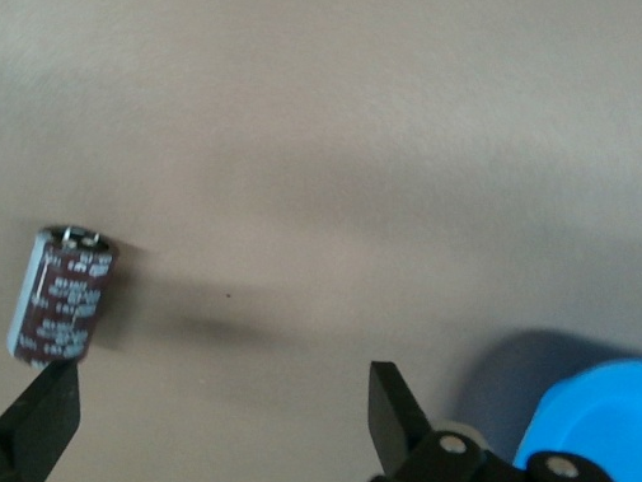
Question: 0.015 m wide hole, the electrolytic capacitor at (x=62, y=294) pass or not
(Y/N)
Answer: N.

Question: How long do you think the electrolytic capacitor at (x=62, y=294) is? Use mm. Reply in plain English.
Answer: At full length, the electrolytic capacitor at (x=62, y=294) measures close to 53 mm.

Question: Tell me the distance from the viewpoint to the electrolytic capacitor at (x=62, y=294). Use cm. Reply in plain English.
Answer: The distance from the camera to the electrolytic capacitor at (x=62, y=294) is 17.1 cm.

